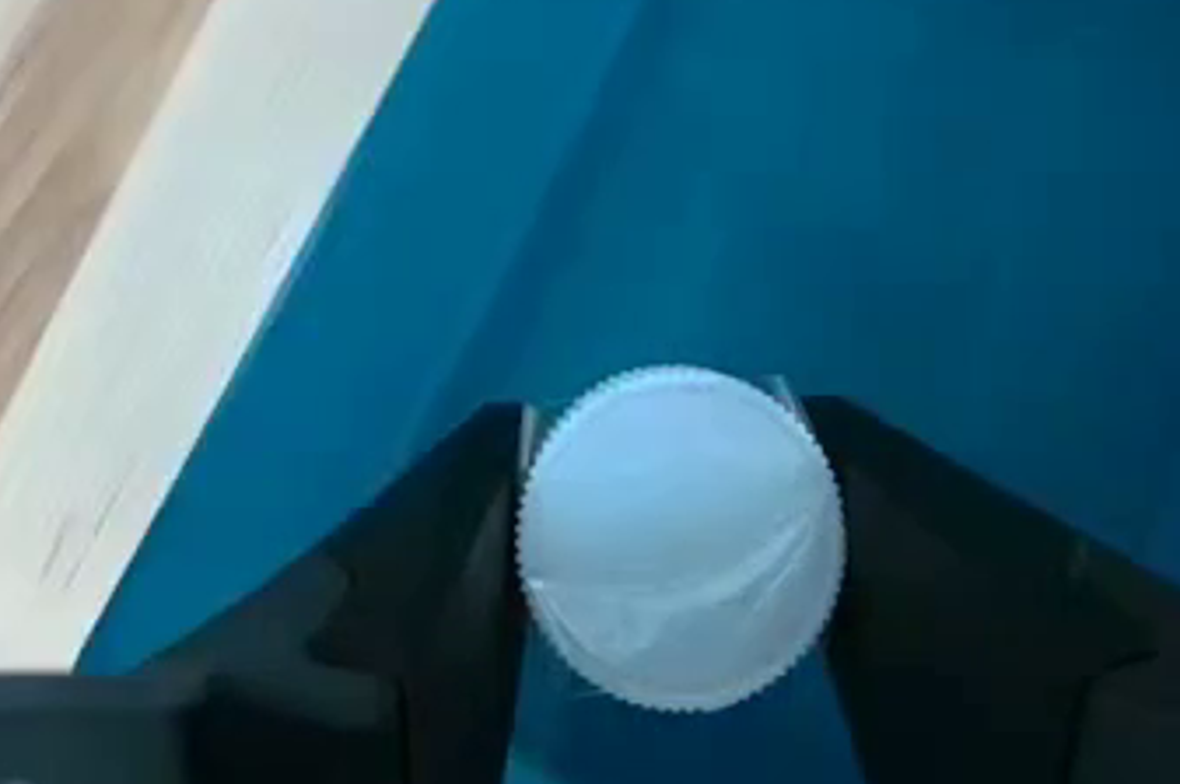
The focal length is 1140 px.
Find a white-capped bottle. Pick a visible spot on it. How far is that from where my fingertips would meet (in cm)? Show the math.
Where the fingertips would meet: pixel (658, 450), depth ~ 11.0 cm
White-capped bottle: pixel (681, 540), depth ~ 8.7 cm
Forward = object depth - fingertip depth = 8.7 - 11.0 = -2.3 cm
Right of the fingertips ~ 0.0 cm
Down from the fingertips ~ 0.3 cm
Straight-line distance = sqrt(forward**2 + right**2 + down**2) = sqrt((-2.3)**2 + 0.0**2 + 0.3**2) = 2.3 cm
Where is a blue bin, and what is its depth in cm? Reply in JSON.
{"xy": [1003, 68], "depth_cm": 18.3}
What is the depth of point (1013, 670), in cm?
6.4
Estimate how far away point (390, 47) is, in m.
0.188
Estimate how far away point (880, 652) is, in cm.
8.4
